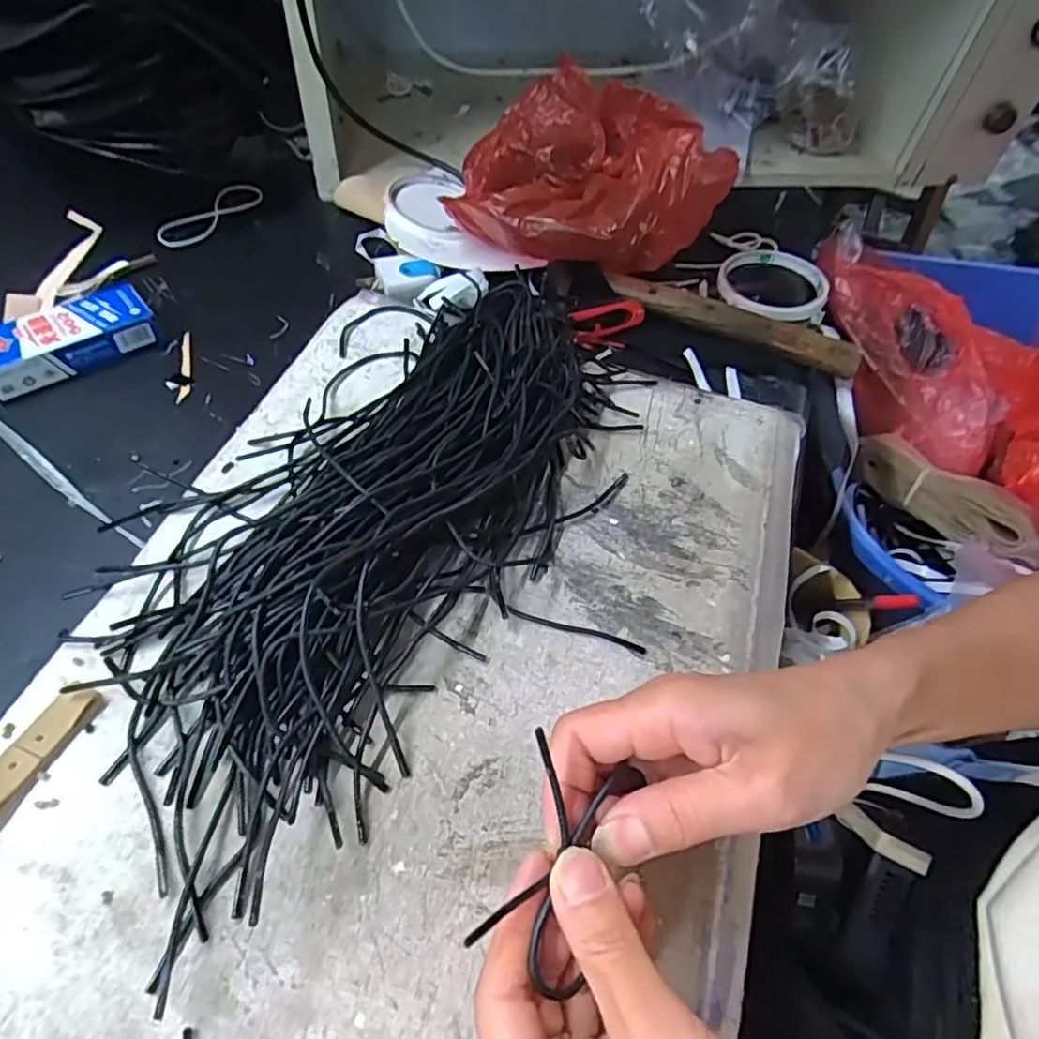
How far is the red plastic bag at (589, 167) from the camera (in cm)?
49.9
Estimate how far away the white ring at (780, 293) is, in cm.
52.8
